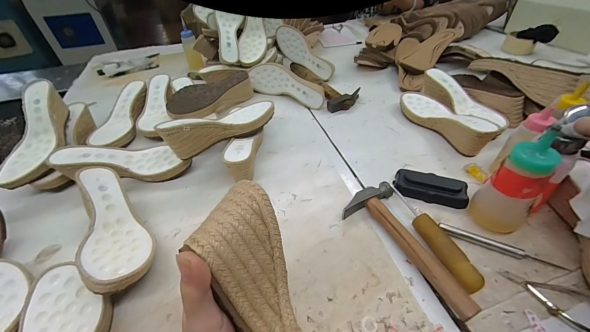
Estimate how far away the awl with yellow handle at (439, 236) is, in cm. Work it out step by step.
Edges: (389, 185), (480, 290)
Real size ~ 19.3 cm
Size in pixels = sqrt((480 - 389)**2 + (290 - 185)**2) = 139 px
Focal length ~ 250 px
Distance = focal length * real size / size in pixels = 250 * 19.3 / 139 = 34.7 cm
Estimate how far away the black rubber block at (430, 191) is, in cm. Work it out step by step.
Edges: (392, 181), (469, 200)
Real size ~ 12.9 cm
Size in pixels = sqrt((469 - 392)**2 + (200 - 181)**2) = 79 px
Distance = focal length * real size / size in pixels = 250 * 12.9 / 79 = 40.8 cm
